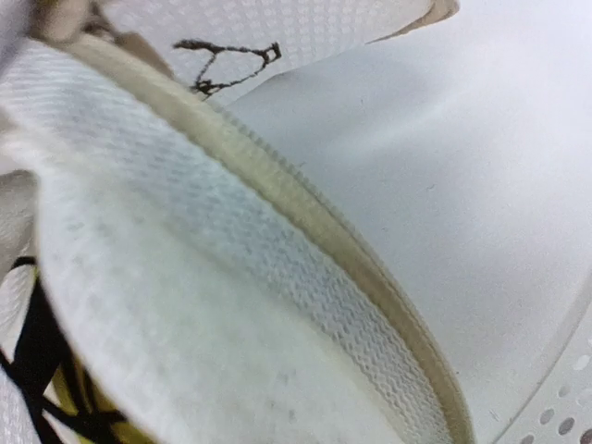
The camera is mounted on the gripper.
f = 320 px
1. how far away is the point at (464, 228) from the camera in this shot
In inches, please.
~5in
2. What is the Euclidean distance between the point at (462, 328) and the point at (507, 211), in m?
~0.06m
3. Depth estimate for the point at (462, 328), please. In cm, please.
~12cm
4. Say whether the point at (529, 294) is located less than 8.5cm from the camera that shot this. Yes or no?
no
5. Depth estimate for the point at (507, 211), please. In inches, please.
~5in
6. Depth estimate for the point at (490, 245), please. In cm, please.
~13cm
